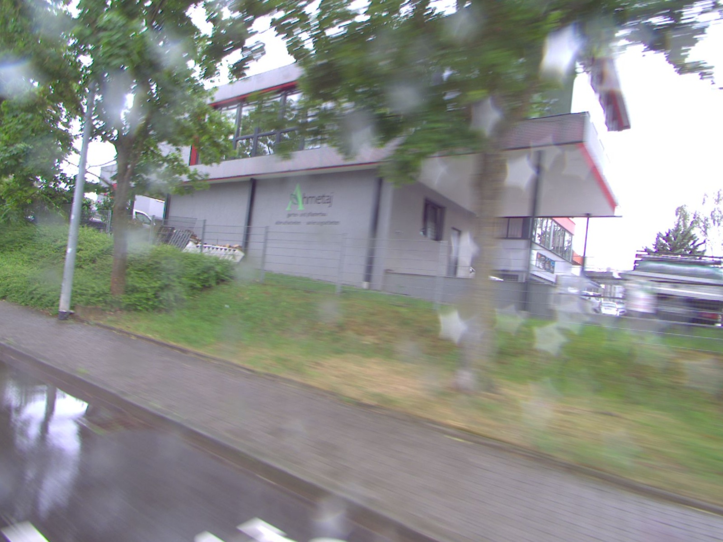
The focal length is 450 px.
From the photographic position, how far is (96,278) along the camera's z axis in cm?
1158

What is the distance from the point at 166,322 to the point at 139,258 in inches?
136

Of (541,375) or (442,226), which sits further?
(442,226)

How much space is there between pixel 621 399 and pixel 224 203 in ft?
49.8

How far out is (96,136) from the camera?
32.7 feet

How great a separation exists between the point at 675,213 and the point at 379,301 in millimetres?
43096

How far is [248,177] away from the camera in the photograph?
54.0 feet

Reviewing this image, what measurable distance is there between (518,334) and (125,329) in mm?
7399

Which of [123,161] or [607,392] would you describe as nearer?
[607,392]

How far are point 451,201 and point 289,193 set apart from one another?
19.2 ft

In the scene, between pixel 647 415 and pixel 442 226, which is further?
pixel 442 226

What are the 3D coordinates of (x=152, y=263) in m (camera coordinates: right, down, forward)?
(-5.63, -0.19, 11.87)

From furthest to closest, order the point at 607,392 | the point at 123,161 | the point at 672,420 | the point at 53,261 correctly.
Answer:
the point at 53,261 > the point at 123,161 > the point at 607,392 > the point at 672,420

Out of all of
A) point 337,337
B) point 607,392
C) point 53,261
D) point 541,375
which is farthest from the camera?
point 53,261

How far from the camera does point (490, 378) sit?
5.63 meters

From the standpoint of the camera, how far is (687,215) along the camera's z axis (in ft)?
140

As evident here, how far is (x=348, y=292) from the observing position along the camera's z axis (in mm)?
11344

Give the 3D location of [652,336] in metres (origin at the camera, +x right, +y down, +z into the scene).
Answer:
(5.55, 1.21, 8.64)

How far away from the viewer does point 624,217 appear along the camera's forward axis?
15.7 m

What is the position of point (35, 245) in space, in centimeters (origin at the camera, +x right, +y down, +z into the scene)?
(-1119, -85, 1501)

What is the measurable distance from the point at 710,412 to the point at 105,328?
32.5 ft

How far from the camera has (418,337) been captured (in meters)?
8.33

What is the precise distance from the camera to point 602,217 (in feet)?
52.8
